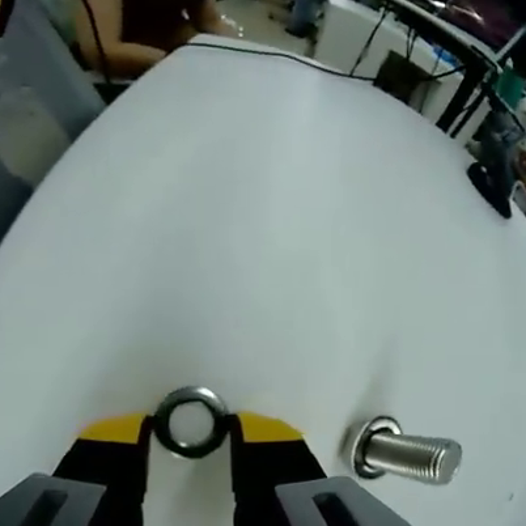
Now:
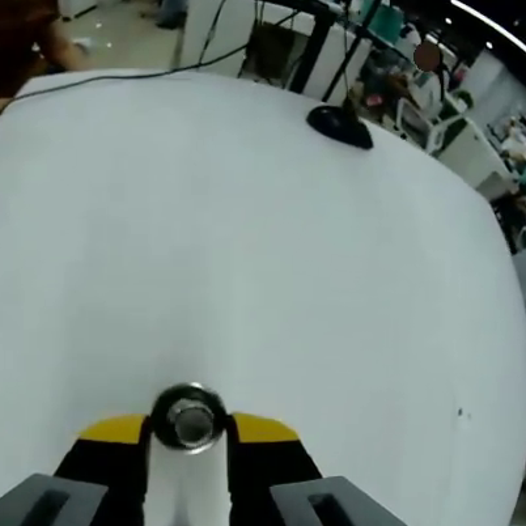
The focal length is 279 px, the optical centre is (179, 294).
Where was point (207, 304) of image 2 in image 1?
[404, 331]
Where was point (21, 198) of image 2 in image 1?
[207, 141]
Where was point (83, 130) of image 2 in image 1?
[274, 98]
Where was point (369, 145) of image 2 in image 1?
[508, 216]
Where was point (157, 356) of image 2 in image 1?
[356, 377]
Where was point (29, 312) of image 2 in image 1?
[213, 280]
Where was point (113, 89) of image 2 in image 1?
[295, 71]
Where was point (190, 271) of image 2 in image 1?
[394, 290]
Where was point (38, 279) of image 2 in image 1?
[231, 242]
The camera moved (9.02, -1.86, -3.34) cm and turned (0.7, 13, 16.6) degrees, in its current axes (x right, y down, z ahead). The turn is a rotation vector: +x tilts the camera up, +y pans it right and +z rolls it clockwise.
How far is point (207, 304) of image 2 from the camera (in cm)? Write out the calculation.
Same point in image 1: (404, 331)
Lens distortion: too large to triangulate
Estimated depth ≈ 19.4 cm
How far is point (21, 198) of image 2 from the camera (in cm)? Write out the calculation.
Same point in image 1: (207, 141)
Lens distortion: too large to triangulate
Estimated depth ≈ 21.3 cm
